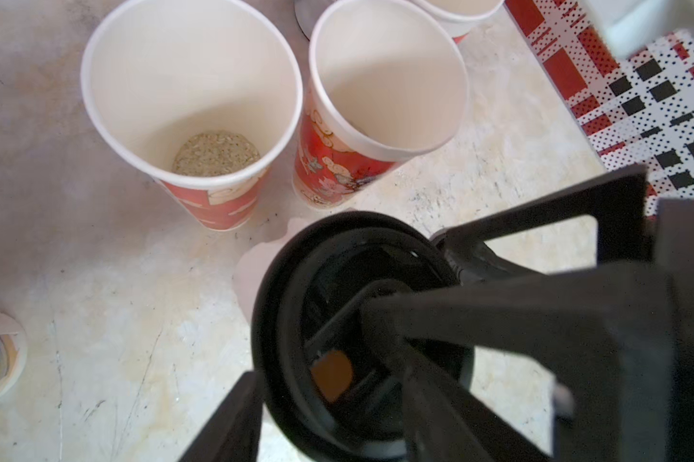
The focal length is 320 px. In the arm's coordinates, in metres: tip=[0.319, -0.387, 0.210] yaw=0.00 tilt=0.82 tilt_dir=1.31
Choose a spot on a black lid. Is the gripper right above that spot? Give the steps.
Black lid: pixel (293, 318)
Spot straight below the gripper: (325, 383)
Gap right in the image ≈ -0.010 m
Gap up in the image ≈ 0.018 m
Image right, in the arm's axes = (cos(yaw), sin(yaw)) = (cos(0.00), sin(0.00)) = (1.000, 0.000)
Image up, in the arm's axes = (-sin(yaw), cos(yaw)) = (0.000, 1.000)
Move = gap right × image right + gap up × image up = -0.010 × (1.000, 0.000) + 0.018 × (0.000, 1.000) = (-0.010, 0.018) m
New position = tip + move = (0.319, -0.387) + (-0.010, 0.018) = (0.309, -0.369) m
Distance to move = √((-0.010)² + 0.018²) = 0.021 m
Lined up (within 0.02 m)? 0.021 ≥ 0.02, so no
